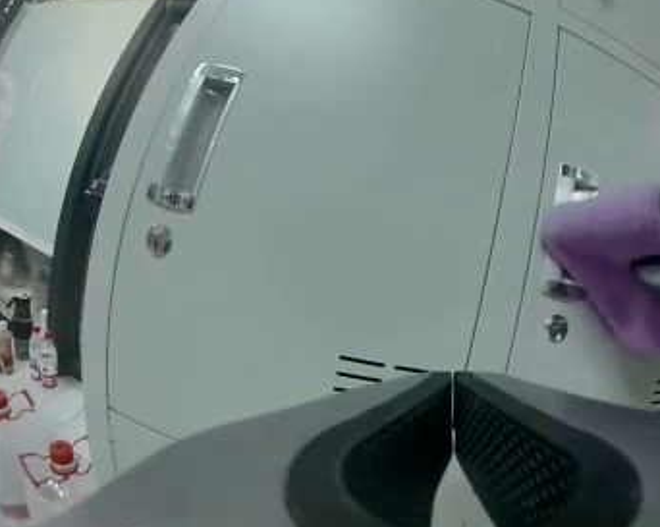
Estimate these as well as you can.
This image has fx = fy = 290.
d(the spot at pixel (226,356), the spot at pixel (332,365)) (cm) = 7.1
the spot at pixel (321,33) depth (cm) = 19.0
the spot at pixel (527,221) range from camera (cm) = 17.1
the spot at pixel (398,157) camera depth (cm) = 18.4
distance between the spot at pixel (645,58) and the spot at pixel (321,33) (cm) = 34.5
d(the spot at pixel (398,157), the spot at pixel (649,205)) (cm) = 15.7
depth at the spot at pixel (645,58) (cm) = 13.8
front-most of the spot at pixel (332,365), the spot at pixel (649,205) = spot at pixel (649,205)
